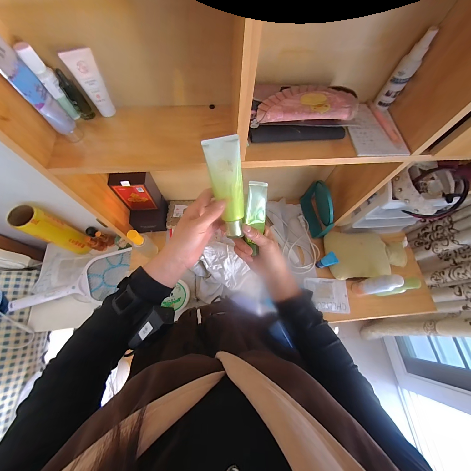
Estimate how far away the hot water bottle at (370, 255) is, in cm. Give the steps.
Endpoints: (325, 253), (406, 253)
Real size ≈ 26.7 cm
Size in pixels = 406 - 325 = 81 px
Focal length ≈ 200 px
Depth = focal length × real size / size in pixels = 200 × 26.7 / 81 = 65.9 cm
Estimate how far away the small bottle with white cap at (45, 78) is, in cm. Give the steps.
Endpoints: (17, 41), (80, 116)
Real size ≈ 16.1 cm
Size in pixels = √((80 - 17)² + (116 - 41)²) = 98 px
Depth = focal length × real size / size in pixels = 200 × 16.1 / 98 = 32.9 cm
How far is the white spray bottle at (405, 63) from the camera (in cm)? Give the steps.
Endpoints: (437, 27), (377, 107)
Real size ≈ 18.5 cm
Size in pixels = √((437 - 377)² + (107 - 27)²) = 100 px
Depth = focal length × real size / size in pixels = 200 × 18.5 / 100 = 37.0 cm
